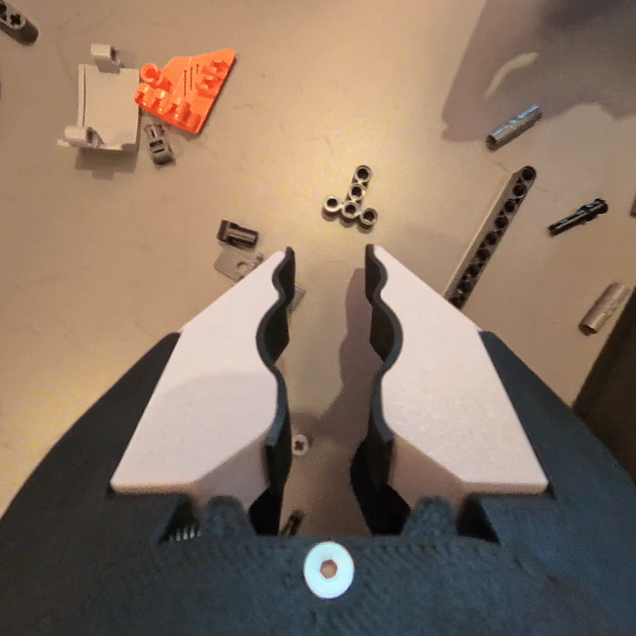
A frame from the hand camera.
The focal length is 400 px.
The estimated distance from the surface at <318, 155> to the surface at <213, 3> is 3 inches.
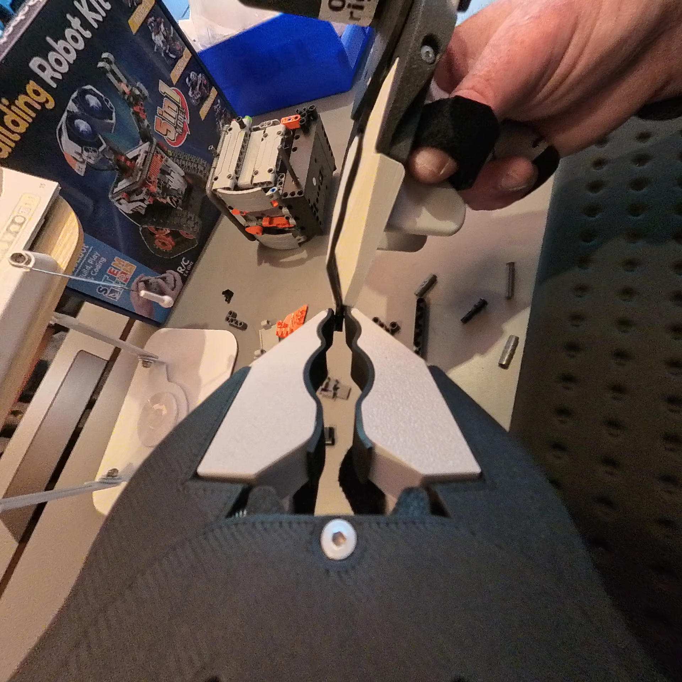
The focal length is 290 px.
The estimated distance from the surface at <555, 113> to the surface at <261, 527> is 8 inches.
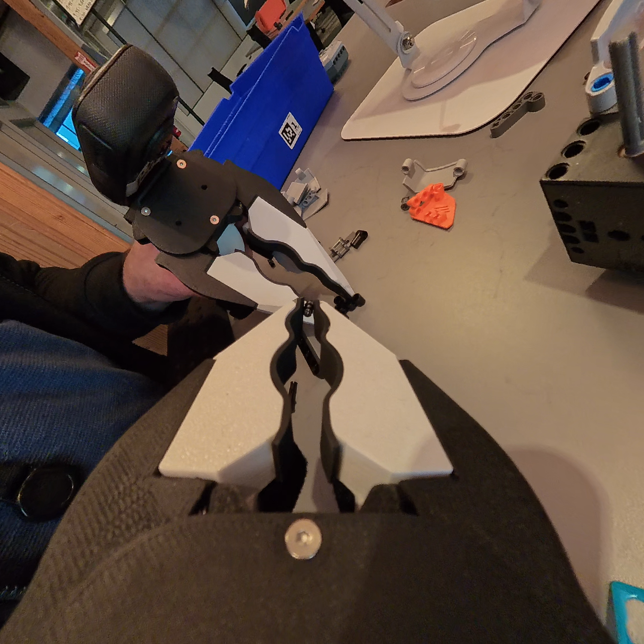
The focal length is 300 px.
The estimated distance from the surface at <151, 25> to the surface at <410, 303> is 289 inches.
